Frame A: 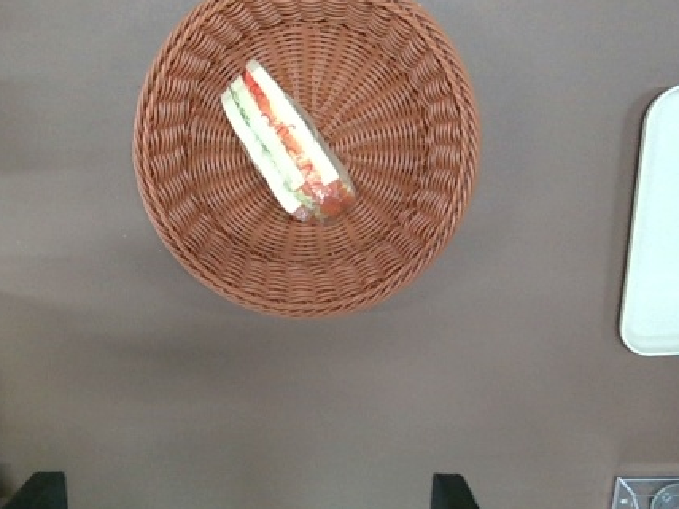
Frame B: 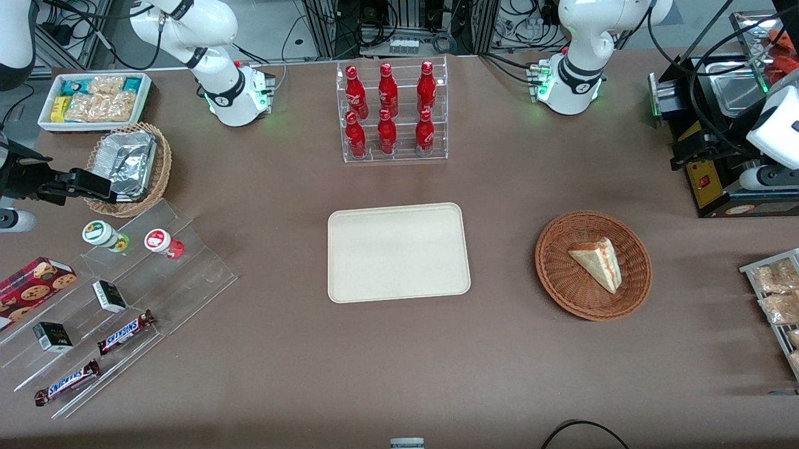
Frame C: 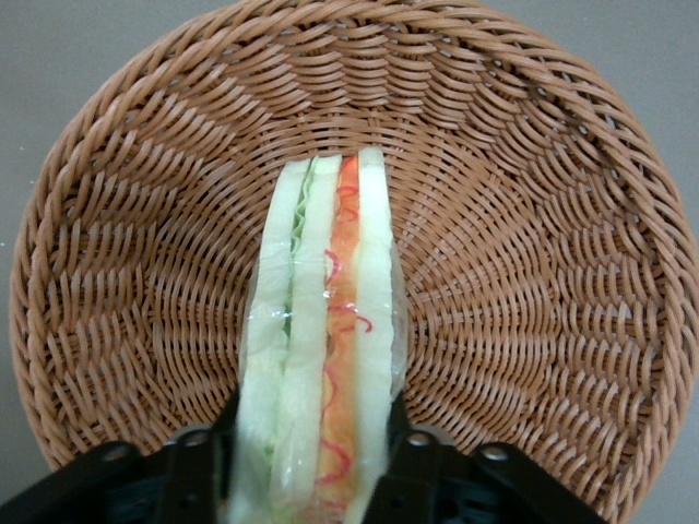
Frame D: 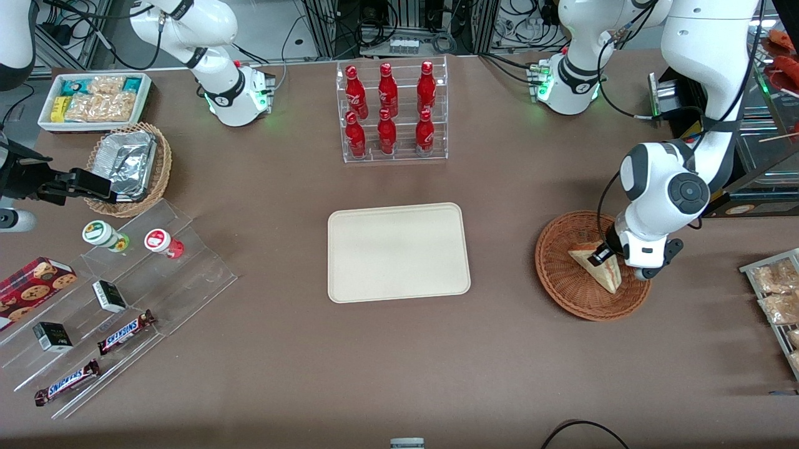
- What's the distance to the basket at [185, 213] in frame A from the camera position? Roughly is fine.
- 557 millimetres.
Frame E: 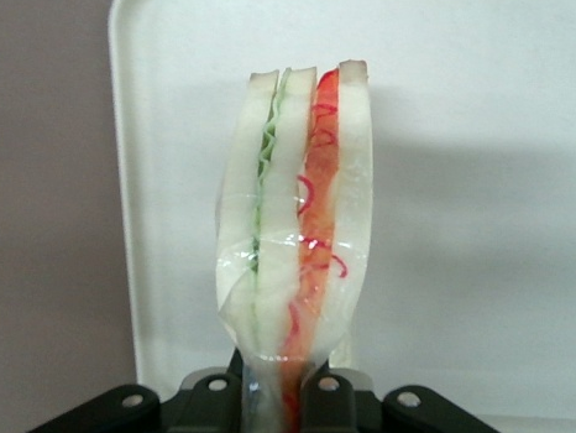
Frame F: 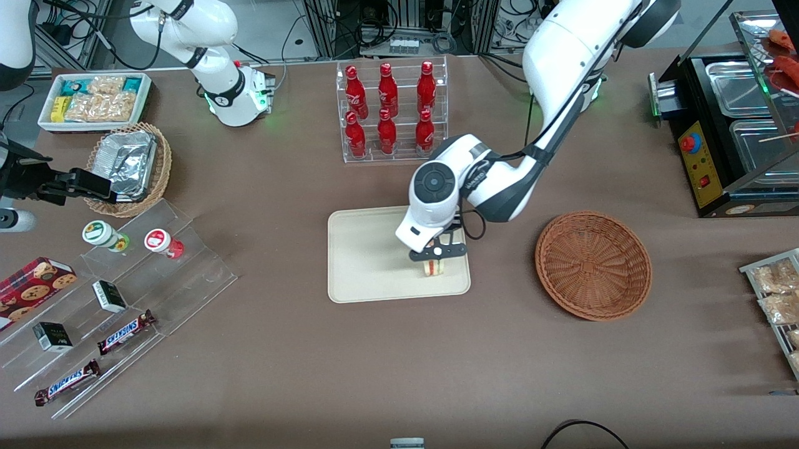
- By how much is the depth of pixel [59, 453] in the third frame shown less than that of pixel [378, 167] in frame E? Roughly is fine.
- 57 millimetres.
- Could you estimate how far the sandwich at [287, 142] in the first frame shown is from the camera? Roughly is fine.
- 480 millimetres.
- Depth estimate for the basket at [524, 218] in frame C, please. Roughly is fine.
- 213 millimetres.
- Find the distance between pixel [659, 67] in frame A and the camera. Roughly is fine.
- 585 millimetres.
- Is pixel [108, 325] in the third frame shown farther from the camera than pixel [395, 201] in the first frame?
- Nope.
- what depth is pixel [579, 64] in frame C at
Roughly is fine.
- 158 millimetres.
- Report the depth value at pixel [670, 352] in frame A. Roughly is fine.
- 650 millimetres.
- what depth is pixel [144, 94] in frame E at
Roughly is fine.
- 251 millimetres.
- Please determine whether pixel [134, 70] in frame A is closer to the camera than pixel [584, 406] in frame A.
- Yep.
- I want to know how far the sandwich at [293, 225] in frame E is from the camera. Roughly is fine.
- 150 millimetres.
